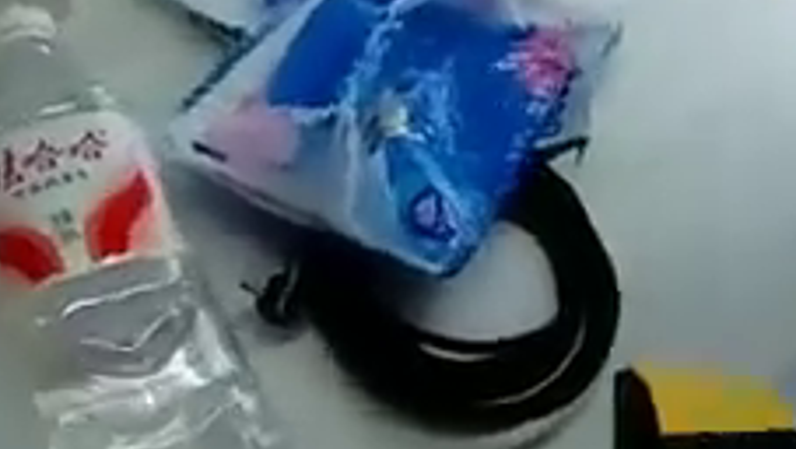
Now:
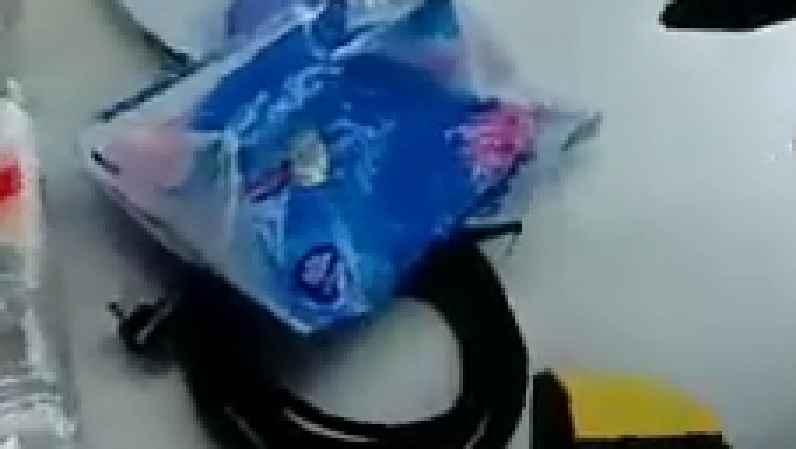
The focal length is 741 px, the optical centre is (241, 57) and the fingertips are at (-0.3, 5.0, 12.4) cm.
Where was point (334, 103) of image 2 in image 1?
[402, 56]
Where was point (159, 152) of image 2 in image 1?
[264, 133]
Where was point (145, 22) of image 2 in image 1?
[187, 2]
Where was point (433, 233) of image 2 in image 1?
[508, 159]
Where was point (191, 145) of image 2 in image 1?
[294, 121]
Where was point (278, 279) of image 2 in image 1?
[400, 228]
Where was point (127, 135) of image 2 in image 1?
[223, 120]
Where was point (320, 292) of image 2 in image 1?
[436, 233]
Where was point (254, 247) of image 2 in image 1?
[379, 205]
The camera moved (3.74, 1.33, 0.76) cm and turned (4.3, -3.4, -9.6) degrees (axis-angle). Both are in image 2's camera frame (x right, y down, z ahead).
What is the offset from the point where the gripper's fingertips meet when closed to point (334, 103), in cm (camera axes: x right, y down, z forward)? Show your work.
Match in image 1: (402, 56)
Lens distortion: small
Corrected for the turn = (402, 56) rotated by (-4.3, 3.4, 9.6) degrees = (442, 143)
Parallax in x = 442 - 334 = 108 px
Pixels from centre = 442 - 241 = 201 px
Depth = (focal length * move right - pixels from centre * move ahead) / parallax = (741 * 3.74 - 201 * 0.76) / 108 = (2771.34 - 152.76) / 108 = 2618.58 / 108 = 24.2 cm
Right of the camera = (x - centre x) * depth / focal length = (334 - 241) * 24.2 / 741 = 3.0 cm
Down from the camera = (y - centre y) * depth / focal length = (103 - 57) * 24.2 / 741 = 1.5 cm
From the fingertips = (right, down, depth) - fingertips = (3.0, 1.5, 24.2) - (-0.3, 5.0, 12.4) = (3.3, -3.5, 11.8) cm
Between the fingers? no
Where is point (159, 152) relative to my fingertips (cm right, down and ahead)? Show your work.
Match in image 1: (264, 133)
Lens distortion: small
Corrected for the turn = (264, 133) rotated by (-4.3, 3.4, 9.6) degrees = (291, 196)
Parallax in x = 291 - 159 = 132 px
Pixels from centre = 291 - 241 = 50 px
Depth = (focal length * move right - pixels from centre * move ahead) / parallax = (741 * 3.74 - 50 * 0.76) / 132 = (2771.34 - 38) / 132 = 2733.34 / 132 = 20.7 cm
Right of the camera = (x - centre x) * depth / focal length = (159 - 241) * 20.7 / 741 = -2.3 cm
Down from the camera = (y - centre y) * depth / focal length = (152 - 57) * 20.7 / 741 = 2.7 cm
From the fingertips = (right, down, depth) - fingertips = (-2.3, 2.7, 20.7) - (-0.3, 5.0, 12.4) = (-2.0, -2.3, 8.3) cm
Between the fingers? no
